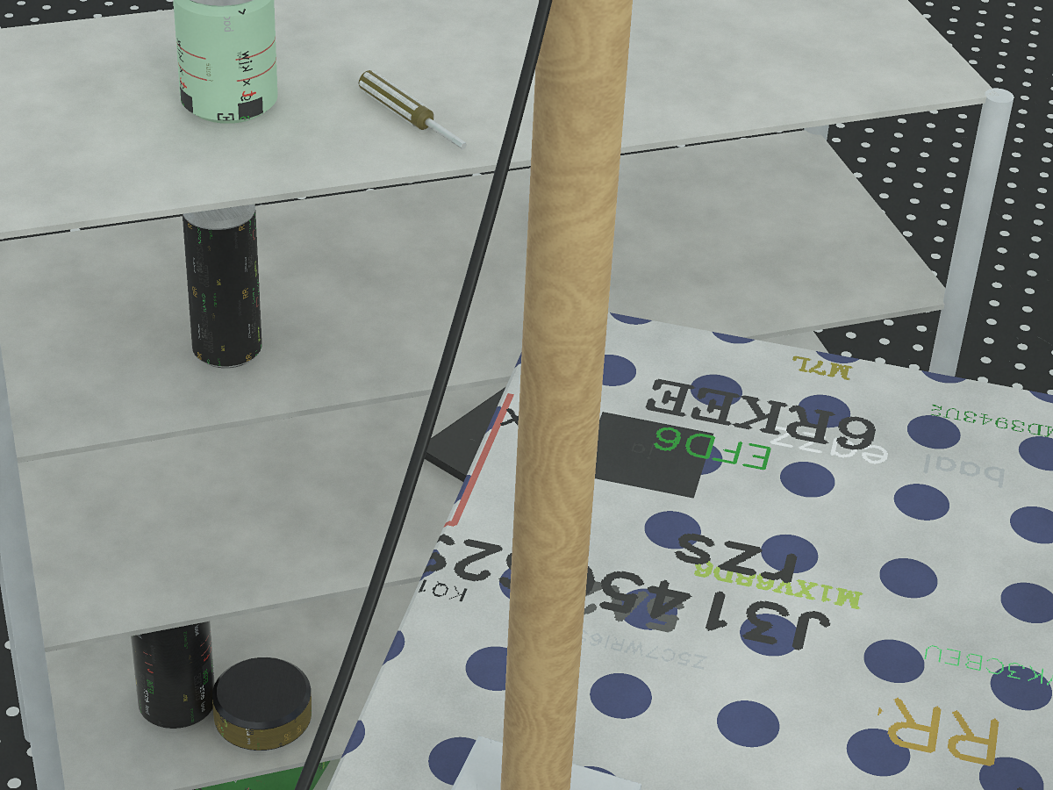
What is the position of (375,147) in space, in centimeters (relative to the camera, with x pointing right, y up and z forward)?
(-10.8, 17.6, 148.3)

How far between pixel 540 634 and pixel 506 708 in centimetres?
5.0

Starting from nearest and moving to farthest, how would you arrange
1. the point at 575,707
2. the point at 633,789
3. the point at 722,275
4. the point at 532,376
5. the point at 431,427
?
the point at 431,427 → the point at 532,376 → the point at 575,707 → the point at 633,789 → the point at 722,275

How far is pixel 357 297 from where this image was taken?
1.667 m

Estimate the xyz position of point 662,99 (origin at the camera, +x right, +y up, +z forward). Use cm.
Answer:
(10.1, 21.9, 155.1)

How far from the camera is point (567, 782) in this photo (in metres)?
0.805

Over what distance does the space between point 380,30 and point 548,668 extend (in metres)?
0.949

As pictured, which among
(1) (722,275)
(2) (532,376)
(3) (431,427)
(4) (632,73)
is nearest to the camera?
(3) (431,427)

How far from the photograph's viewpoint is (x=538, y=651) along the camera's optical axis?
2.466ft

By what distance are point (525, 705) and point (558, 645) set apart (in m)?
0.034

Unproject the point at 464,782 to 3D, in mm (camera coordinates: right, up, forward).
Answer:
(-25, -155, 836)

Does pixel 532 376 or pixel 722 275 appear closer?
pixel 532 376

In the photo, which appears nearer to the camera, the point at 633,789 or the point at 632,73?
the point at 633,789

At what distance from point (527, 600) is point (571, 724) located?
2.78 inches

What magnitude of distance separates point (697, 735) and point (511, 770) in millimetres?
115

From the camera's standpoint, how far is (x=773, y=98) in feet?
5.113

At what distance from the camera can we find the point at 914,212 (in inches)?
112.85

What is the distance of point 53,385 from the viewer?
1.563m

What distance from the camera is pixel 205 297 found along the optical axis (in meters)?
1.544

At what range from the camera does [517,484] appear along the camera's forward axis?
71.5 cm

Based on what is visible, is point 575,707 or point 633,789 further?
point 633,789

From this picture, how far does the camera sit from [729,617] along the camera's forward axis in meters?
0.938
